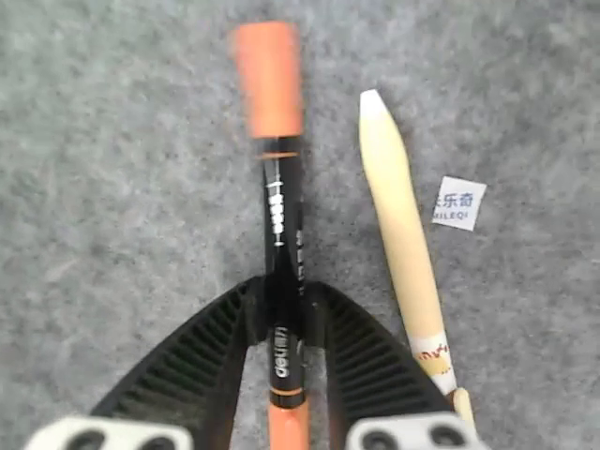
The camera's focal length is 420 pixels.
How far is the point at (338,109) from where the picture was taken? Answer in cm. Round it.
approx. 11 cm

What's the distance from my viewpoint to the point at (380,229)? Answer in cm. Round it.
approx. 12 cm

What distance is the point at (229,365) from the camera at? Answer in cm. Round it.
approx. 9 cm

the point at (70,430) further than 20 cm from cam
no

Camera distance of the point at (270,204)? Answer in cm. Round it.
approx. 11 cm

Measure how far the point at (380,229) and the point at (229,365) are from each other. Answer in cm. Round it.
approx. 5 cm

